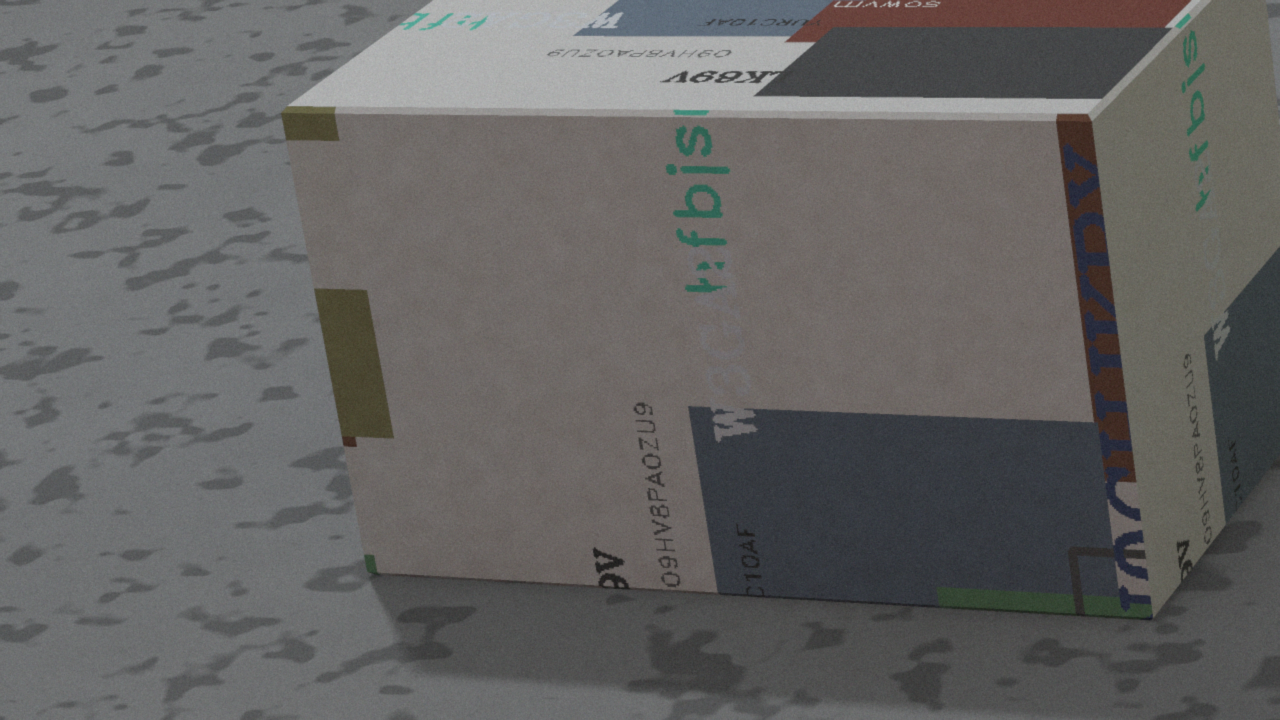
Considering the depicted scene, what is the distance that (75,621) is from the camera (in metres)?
0.74

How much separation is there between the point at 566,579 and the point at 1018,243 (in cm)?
9.7

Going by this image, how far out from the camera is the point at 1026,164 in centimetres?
66.1

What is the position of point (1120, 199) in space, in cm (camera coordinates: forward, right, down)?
(66.5, 6.6, -2.2)

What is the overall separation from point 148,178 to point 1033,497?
29.5cm

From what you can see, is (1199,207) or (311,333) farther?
(311,333)

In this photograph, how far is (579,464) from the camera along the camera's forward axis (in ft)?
2.34

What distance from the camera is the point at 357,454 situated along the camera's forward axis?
73.0 cm

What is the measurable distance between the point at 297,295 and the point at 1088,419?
8.76 inches

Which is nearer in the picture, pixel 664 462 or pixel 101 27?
pixel 664 462

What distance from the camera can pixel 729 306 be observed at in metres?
0.69

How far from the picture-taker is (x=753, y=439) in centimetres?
69.8

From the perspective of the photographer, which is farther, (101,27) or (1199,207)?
(101,27)

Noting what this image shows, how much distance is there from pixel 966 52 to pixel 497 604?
110mm

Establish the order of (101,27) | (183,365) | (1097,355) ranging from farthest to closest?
1. (101,27)
2. (183,365)
3. (1097,355)

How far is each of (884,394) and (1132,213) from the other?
0.04 meters

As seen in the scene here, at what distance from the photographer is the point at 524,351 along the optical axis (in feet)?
2.33

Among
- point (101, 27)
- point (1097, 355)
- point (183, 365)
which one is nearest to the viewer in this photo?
point (1097, 355)

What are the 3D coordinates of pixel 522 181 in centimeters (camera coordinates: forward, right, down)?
(69.8, -1.7, -2.6)

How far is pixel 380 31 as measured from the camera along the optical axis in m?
1.00

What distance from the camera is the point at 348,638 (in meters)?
0.72

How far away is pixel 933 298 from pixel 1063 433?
0.085 ft

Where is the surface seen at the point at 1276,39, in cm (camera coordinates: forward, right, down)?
(90.7, 11.8, -6.0)
